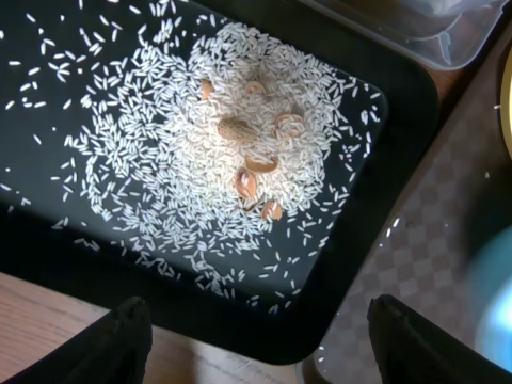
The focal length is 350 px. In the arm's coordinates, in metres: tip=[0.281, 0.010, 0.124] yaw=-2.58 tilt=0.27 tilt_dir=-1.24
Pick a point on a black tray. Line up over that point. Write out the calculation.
Black tray: at (0, 241)
Going straight down, the gripper lands at: (243, 205)
Error right in the picture ≈ -0.144 m
Error up in the picture ≈ -0.018 m
Picture right, in the arm's axes = (cos(yaw), sin(yaw)) = (cos(-2.58), sin(-2.58)) = (-0.846, -0.533)
Picture up, in the arm's axes = (-sin(yaw), cos(yaw)) = (0.533, -0.846)
Move = error right × picture right + error up × picture up = -0.144 × (-0.846, -0.533) + (-0.018) × (0.533, -0.846) = (0.112, 0.092) m
Target = tip + move = (0.281, 0.010) + (0.112, 0.092) = (0.393, 0.102) m
Length of the move = √(0.112² + 0.092²) = 0.145 m
Already lined up (within 0.02 m)? 0.145 ≥ 0.02, so no
